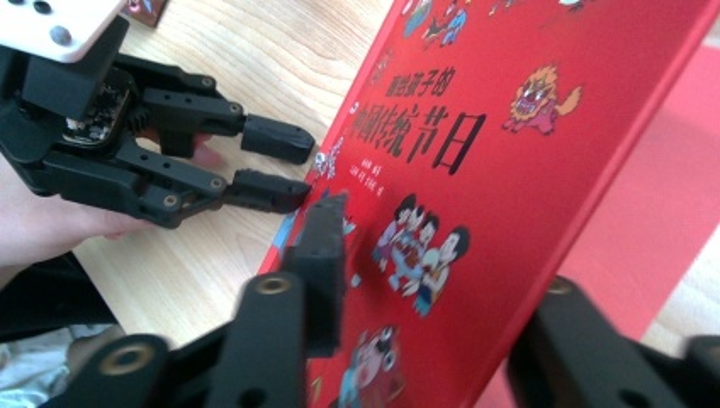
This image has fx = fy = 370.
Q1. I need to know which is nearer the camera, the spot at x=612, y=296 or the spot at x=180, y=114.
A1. Looks like the spot at x=612, y=296.

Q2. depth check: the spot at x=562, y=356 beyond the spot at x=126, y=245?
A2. no

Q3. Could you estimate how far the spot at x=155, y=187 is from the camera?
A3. It's 16.6 centimetres away.

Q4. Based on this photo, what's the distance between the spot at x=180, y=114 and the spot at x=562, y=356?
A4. It comes to 20.1 centimetres.

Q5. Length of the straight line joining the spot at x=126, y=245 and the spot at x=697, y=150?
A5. roughly 36.1 centimetres

